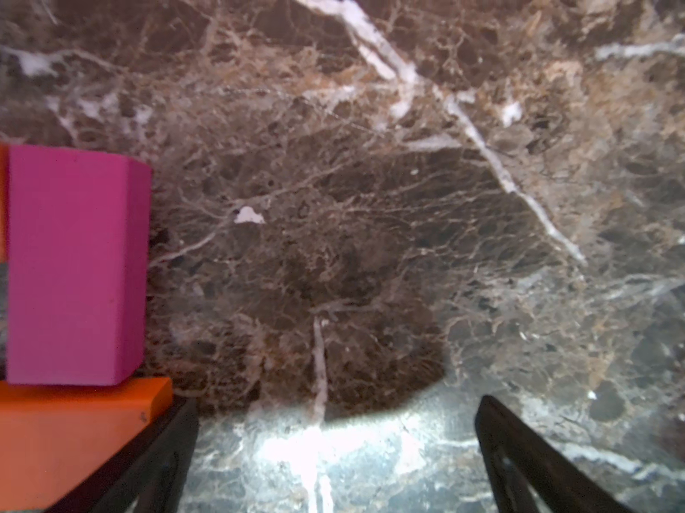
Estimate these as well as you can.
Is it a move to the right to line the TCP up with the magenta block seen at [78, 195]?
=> No
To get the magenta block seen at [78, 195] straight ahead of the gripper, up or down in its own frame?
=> Up
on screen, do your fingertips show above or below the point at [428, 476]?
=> Above
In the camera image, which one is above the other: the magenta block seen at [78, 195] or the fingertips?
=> The magenta block seen at [78, 195]
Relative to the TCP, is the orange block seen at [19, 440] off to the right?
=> No
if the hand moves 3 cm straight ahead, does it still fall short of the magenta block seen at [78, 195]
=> No
